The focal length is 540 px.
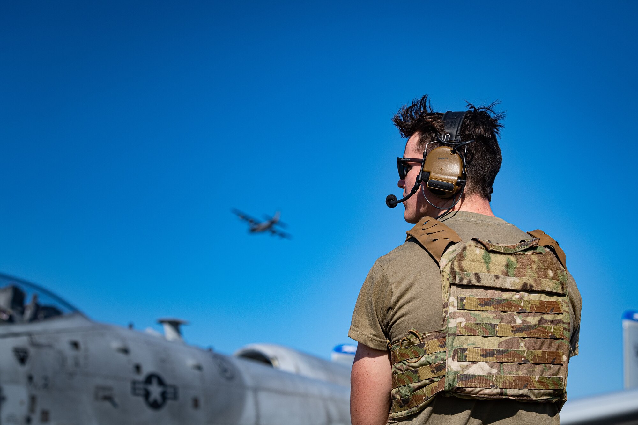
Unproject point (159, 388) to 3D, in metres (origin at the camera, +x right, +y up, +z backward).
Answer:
(-2.03, -2.25, -6.86)

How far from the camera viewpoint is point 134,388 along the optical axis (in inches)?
259

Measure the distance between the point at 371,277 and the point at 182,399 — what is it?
570 centimetres

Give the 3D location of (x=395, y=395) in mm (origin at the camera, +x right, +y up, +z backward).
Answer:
(297, -709, -2088)

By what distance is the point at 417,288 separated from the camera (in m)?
2.09

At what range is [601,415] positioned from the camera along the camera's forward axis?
7.79 metres

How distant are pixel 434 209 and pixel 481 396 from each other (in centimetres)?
90

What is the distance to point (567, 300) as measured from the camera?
2.21 metres

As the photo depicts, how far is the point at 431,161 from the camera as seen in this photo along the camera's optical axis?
7.95 feet

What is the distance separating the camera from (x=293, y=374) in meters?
9.48

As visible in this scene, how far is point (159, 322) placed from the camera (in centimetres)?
1010

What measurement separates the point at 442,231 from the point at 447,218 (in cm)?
22

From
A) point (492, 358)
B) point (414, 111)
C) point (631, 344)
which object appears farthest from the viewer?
point (631, 344)

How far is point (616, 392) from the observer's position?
27.2 feet

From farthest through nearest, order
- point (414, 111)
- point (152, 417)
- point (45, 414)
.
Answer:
point (152, 417), point (45, 414), point (414, 111)

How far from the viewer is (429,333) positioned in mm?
2049

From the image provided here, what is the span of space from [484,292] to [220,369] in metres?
6.54

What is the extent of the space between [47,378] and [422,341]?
5.08 meters

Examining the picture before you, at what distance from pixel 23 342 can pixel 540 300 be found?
5.42 m

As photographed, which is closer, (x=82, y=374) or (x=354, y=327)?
(x=354, y=327)

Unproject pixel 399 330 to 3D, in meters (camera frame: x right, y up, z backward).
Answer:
(0.31, -0.46, -2.10)

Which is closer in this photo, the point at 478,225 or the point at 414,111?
the point at 478,225

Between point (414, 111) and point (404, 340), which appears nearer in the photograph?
point (404, 340)
